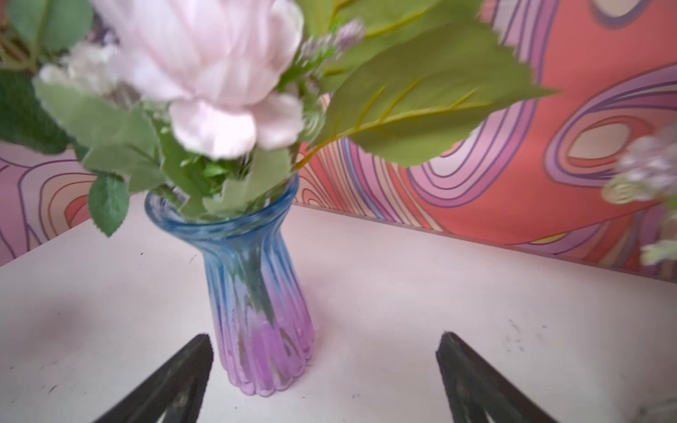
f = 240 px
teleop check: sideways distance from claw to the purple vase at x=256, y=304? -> left 5.5 centimeters
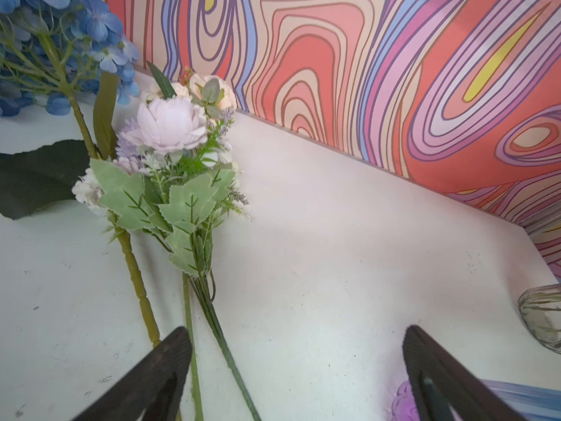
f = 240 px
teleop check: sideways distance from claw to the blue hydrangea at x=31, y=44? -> left 28.4 centimeters
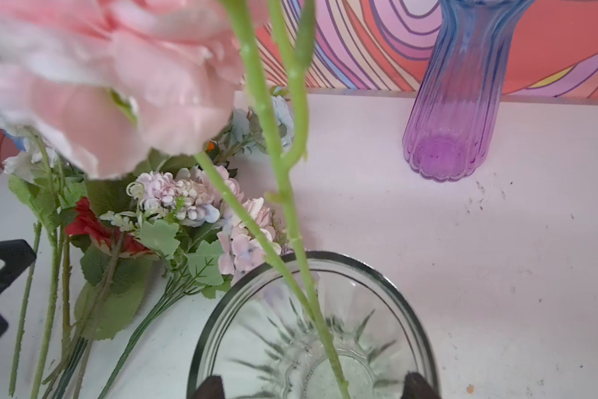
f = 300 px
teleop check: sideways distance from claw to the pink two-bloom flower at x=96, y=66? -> left 4.5 centimeters
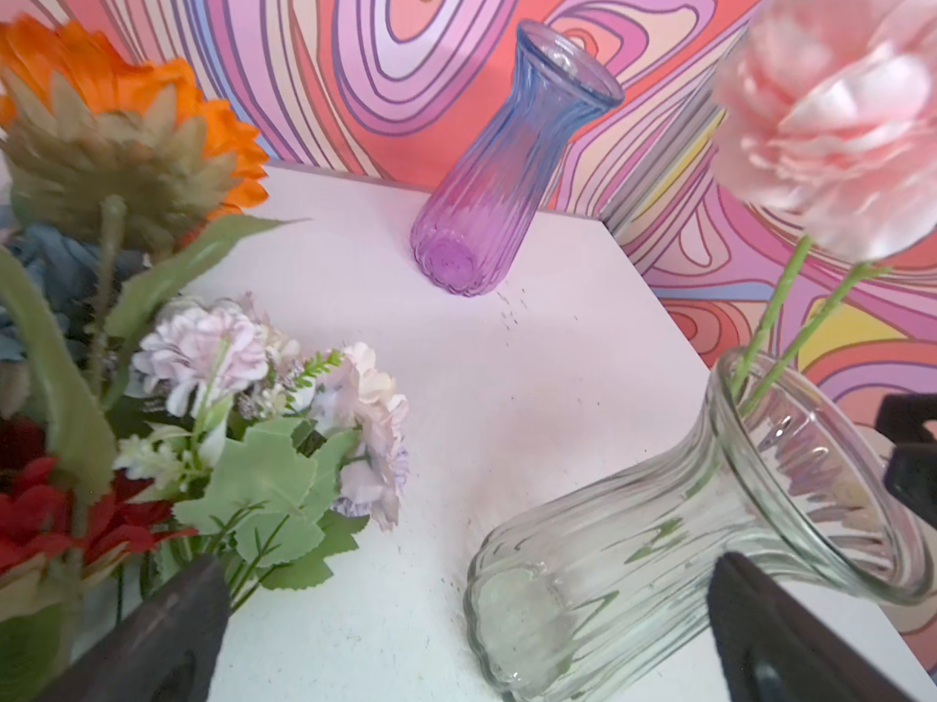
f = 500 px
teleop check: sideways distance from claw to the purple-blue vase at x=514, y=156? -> right 4.4 centimeters
